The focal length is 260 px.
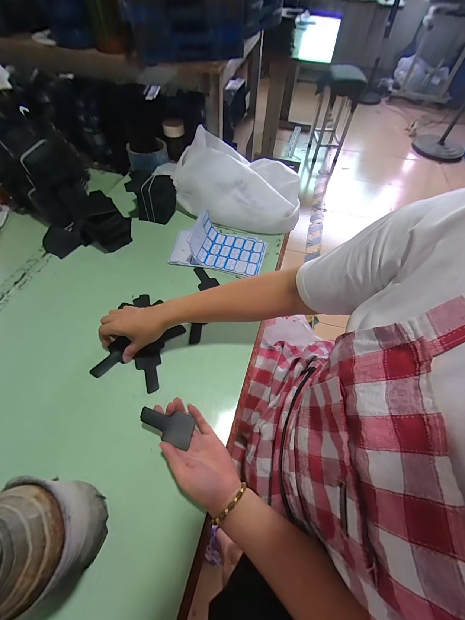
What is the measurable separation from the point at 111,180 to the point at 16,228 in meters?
0.292

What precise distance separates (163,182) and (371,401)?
64.8cm

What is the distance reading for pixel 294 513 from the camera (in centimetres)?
35.6

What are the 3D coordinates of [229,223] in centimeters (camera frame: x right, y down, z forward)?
(-0.7, -22.5, 67.4)

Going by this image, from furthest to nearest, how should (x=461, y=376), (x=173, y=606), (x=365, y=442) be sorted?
(x=173, y=606), (x=365, y=442), (x=461, y=376)

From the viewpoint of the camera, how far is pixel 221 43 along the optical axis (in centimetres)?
54.4

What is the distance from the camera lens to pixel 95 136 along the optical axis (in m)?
0.774

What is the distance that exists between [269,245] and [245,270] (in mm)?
107

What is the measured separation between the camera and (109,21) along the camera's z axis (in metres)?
0.530

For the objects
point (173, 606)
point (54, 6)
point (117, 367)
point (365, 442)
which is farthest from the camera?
point (54, 6)

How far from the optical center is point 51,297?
551 millimetres

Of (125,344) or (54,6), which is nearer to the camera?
(125,344)

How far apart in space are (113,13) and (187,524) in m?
0.892

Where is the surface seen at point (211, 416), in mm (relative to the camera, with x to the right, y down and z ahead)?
(-35, 178, 436)

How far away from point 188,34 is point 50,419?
83.5 centimetres

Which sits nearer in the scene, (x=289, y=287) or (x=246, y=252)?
(x=289, y=287)

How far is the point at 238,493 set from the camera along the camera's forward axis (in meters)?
0.347

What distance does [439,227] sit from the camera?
204 millimetres

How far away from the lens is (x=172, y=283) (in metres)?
0.582

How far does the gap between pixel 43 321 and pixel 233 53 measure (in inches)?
27.49

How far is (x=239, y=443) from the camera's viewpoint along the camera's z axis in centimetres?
56.3

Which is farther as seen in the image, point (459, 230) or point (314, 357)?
point (314, 357)

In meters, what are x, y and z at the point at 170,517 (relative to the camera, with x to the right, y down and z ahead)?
(-0.085, 0.283, 0.355)
